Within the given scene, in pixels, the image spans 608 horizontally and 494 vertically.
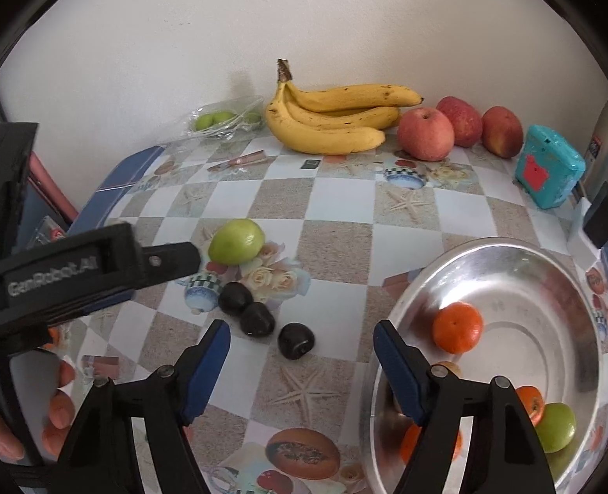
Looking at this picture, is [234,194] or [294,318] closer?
[294,318]

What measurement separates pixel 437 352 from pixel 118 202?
0.538 metres

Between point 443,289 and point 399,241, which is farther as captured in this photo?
point 399,241

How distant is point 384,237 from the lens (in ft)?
0.681

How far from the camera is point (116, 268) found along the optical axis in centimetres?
6.2

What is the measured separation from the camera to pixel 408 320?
0.141 meters

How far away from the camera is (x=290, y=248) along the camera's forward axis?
223mm

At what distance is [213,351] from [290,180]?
0.747 feet

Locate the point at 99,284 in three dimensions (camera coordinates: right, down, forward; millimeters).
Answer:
(-71, 12, 60)

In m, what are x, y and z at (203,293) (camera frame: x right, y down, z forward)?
(-0.096, 0.044, 0.213)

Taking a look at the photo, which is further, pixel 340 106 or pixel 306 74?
pixel 306 74

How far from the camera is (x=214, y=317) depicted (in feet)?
0.643

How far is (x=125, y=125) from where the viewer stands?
0.470m

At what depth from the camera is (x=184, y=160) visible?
0.392 metres

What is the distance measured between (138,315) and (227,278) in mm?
120

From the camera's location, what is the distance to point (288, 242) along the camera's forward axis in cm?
22.7

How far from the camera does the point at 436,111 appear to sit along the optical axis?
225mm

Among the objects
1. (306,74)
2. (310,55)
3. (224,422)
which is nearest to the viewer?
(224,422)

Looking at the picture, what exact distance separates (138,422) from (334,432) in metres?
0.183

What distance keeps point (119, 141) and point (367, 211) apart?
74.4cm

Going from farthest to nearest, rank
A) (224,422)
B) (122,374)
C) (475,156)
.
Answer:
(475,156)
(122,374)
(224,422)

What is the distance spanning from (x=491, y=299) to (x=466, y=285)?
31 mm

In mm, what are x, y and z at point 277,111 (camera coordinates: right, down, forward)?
(-36, -193, 299)
